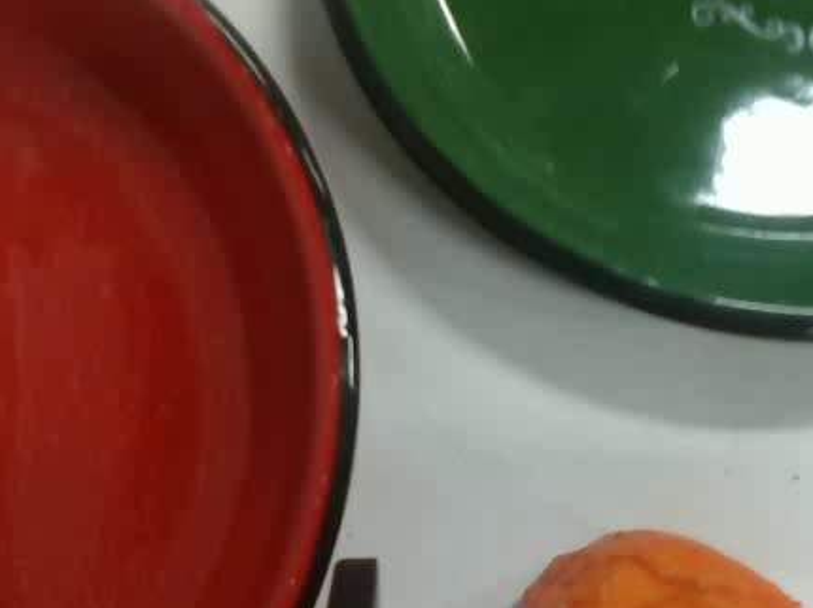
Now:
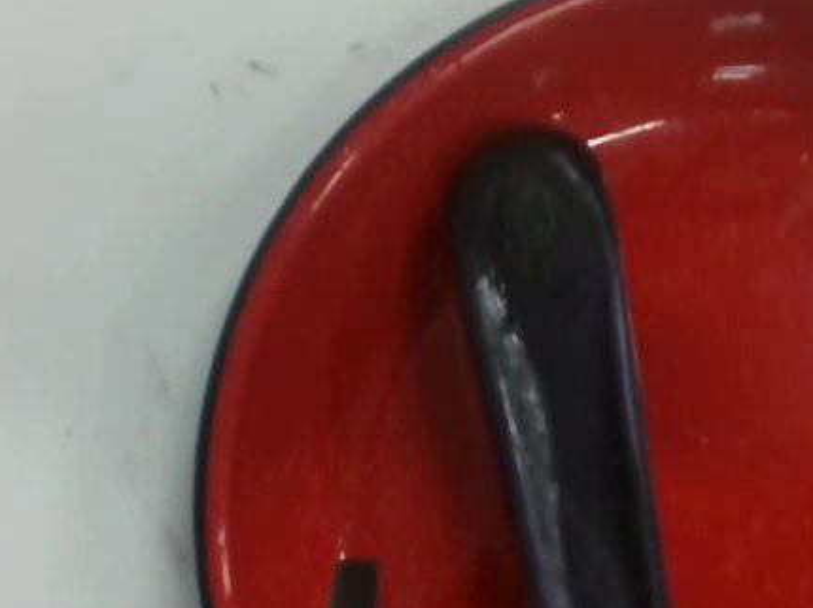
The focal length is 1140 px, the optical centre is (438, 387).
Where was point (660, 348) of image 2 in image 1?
out of view
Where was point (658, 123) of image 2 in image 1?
out of view
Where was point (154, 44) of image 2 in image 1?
out of view
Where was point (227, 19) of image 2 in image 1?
out of view
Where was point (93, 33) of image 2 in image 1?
out of view
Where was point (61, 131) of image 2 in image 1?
out of view
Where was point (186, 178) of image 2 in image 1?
out of view
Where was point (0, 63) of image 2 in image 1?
out of view
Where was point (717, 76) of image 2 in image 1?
out of view
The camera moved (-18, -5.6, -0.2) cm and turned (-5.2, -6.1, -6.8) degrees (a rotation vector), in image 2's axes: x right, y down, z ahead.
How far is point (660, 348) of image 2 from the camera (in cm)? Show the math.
In image 1: out of view, so can't triangulate
Depth ~ 27.0 cm
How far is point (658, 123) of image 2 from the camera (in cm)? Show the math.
In image 1: out of view, so can't triangulate
Depth ~ 27.5 cm
